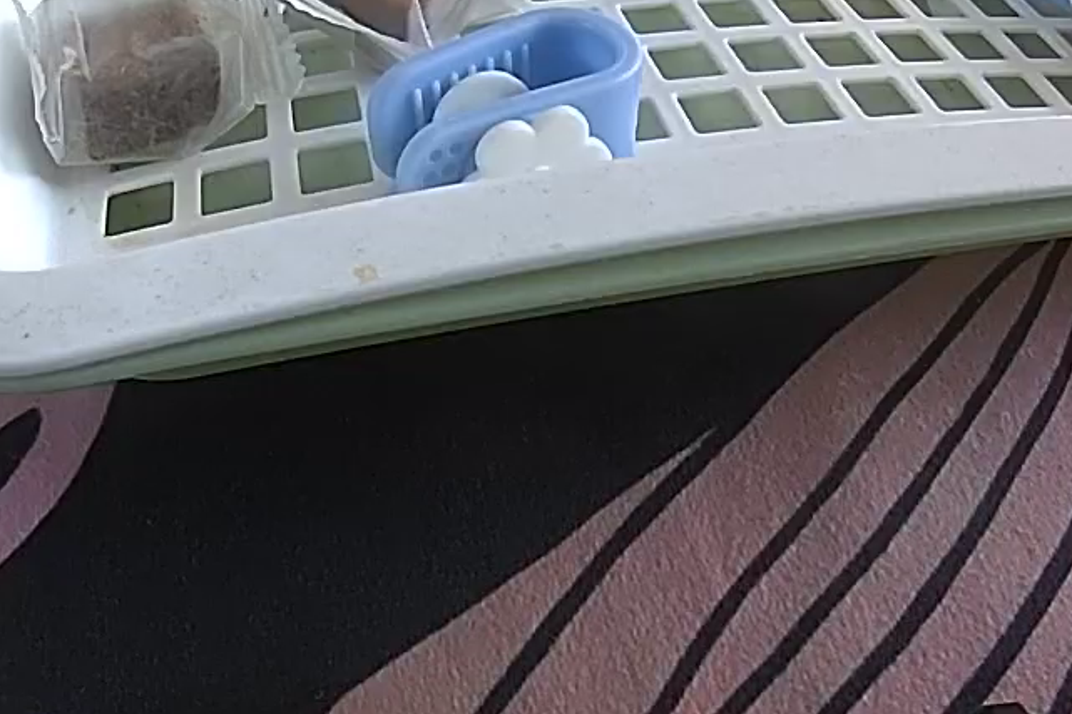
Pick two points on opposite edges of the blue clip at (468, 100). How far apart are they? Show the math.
Real span ≈ 3.8 cm
Endpoints: (366, 116), (641, 75)
Apparent span = √((641 - 366)² + (116 - 75)²) = 278 px
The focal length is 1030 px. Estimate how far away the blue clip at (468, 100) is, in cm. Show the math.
Distance = focal length · real span / apparent span = 1030 · 3.8 / 278 = 14.1 cm
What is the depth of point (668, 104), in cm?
16.4
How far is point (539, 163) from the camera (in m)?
0.127
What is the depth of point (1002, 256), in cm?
16.1
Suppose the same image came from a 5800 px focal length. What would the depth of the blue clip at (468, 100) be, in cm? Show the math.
Distance = focal length · real span / apparent span = 5800 · 3.8 / 278 = 79.3 cm
